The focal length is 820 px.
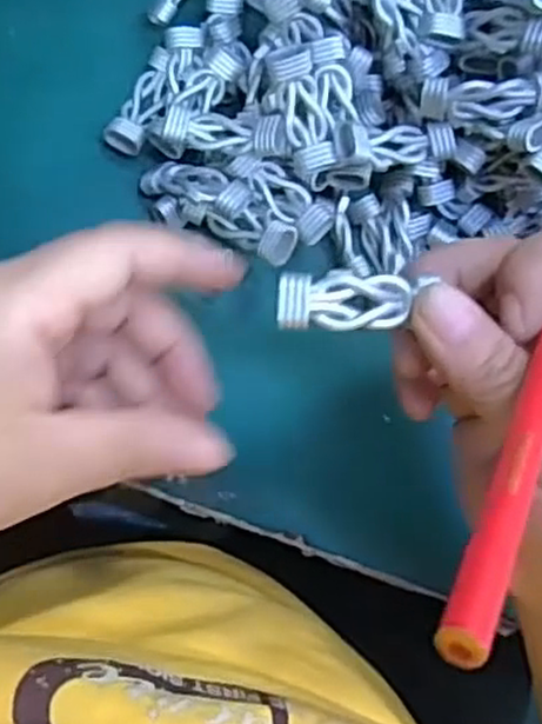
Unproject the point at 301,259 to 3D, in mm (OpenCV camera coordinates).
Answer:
(11, -42, 325)

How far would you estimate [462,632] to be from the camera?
153 millimetres

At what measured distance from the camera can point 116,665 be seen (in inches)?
9.11

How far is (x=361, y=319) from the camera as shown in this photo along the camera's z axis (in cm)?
22.7

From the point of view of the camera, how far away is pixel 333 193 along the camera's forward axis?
0.314 meters

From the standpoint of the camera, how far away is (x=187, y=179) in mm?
296

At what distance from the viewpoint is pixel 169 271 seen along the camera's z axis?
230 mm

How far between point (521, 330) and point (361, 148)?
3.60 inches

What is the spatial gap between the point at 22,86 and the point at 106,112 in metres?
0.035

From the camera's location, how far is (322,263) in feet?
1.067

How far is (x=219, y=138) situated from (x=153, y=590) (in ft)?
0.570

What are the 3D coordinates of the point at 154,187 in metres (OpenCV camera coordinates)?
(-0.044, -0.067, 0.301)

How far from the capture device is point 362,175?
0.298 metres

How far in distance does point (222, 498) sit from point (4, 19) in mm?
205

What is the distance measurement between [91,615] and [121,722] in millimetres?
90

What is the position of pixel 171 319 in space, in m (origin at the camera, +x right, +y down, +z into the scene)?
(-0.031, -0.014, 0.250)

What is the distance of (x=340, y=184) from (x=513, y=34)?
77 mm

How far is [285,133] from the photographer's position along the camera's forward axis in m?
0.286
